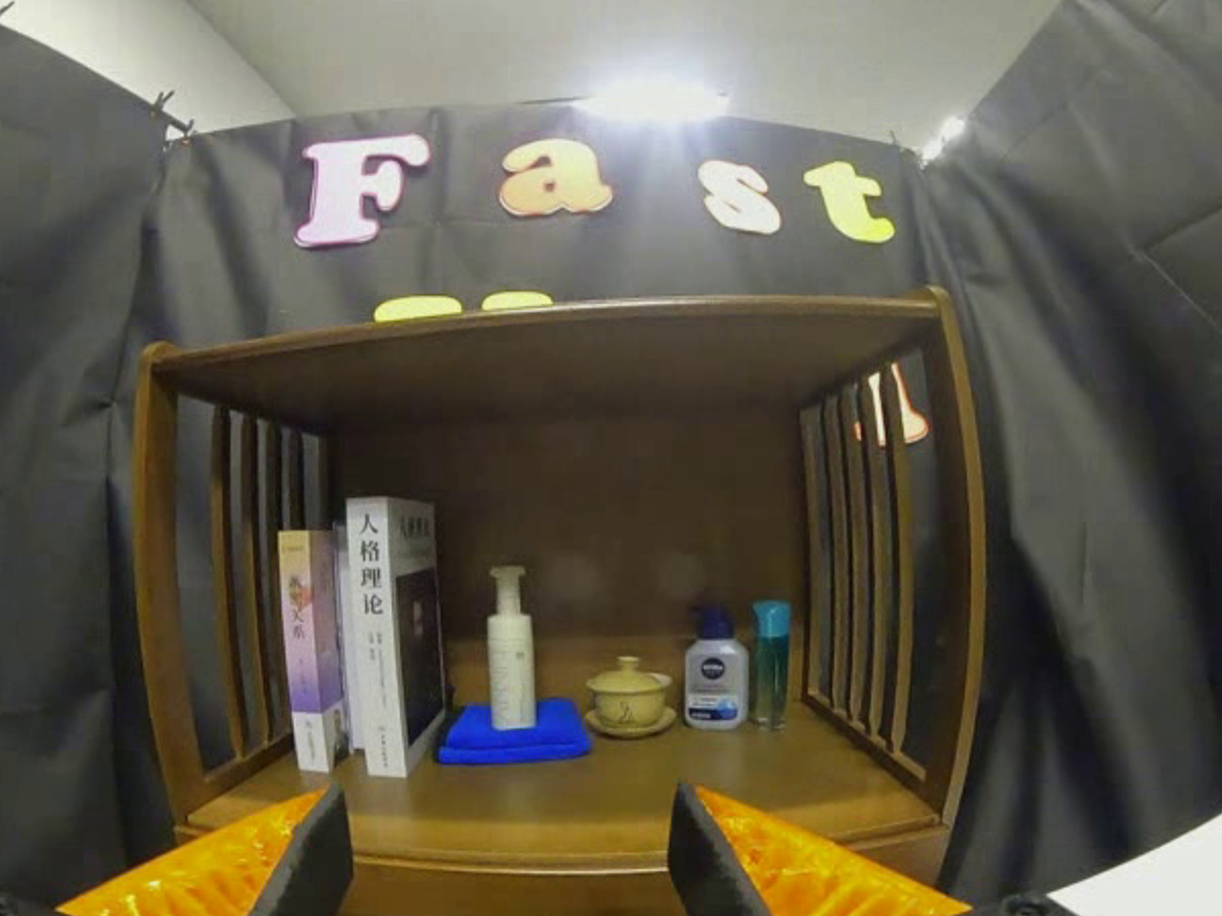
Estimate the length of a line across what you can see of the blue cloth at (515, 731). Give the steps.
Actual span: about 12.4 cm
Edge pixels: (446, 737), (584, 726)
Span in the image = sqrt((584 - 446)^2 + (737 - 726)^2) = 138 px
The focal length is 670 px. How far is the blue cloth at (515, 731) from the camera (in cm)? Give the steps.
Distance from the camera = focal length * actual span / span in the image = 670 * 12.4 / 138 = 60.2 cm
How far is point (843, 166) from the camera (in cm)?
136.2
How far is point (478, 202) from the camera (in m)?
1.303
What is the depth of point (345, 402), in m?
0.588
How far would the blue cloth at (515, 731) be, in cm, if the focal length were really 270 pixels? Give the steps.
Distance from the camera = focal length * actual span / span in the image = 270 * 12.4 / 138 = 24.3 cm
